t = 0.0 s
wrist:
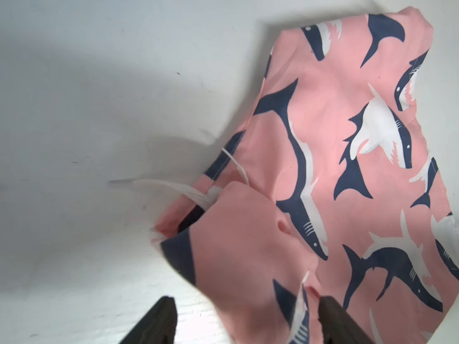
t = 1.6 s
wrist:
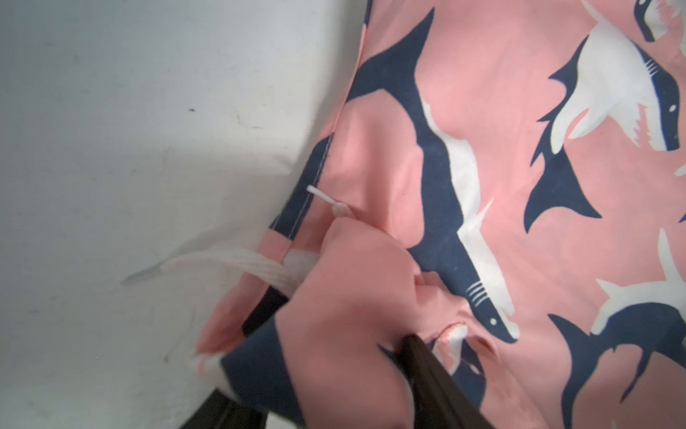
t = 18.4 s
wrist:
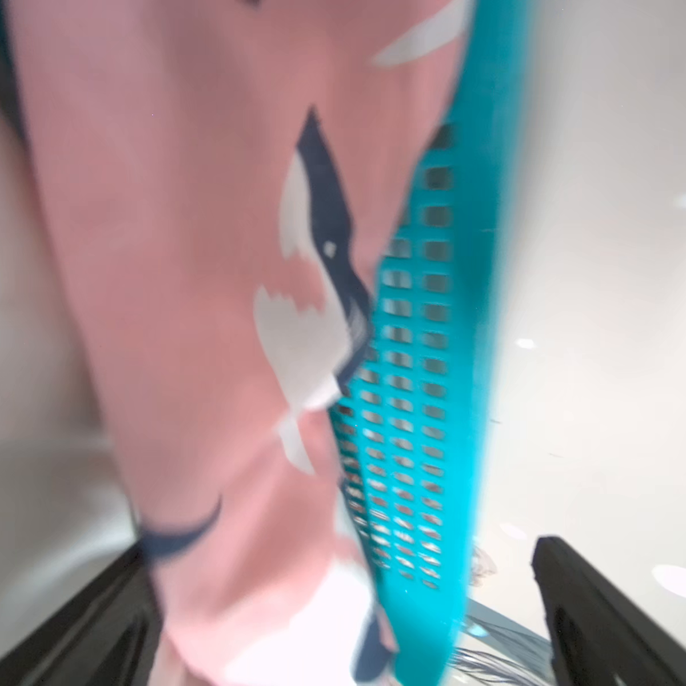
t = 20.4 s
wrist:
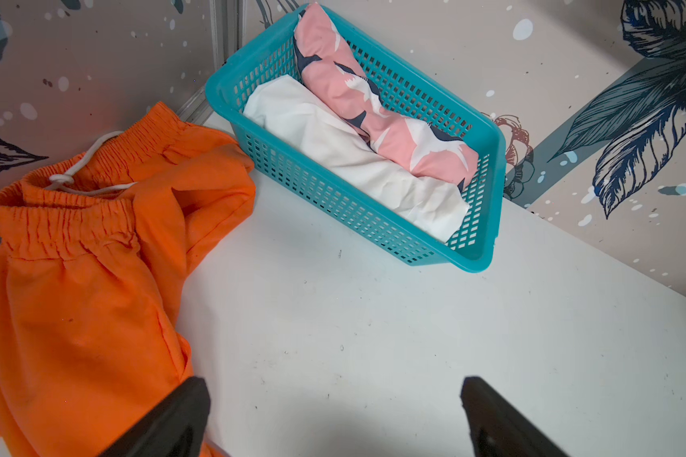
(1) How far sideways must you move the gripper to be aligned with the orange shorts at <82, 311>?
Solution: 205 millimeters left
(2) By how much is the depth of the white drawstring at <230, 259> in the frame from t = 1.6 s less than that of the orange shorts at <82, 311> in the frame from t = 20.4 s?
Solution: 127 millimeters
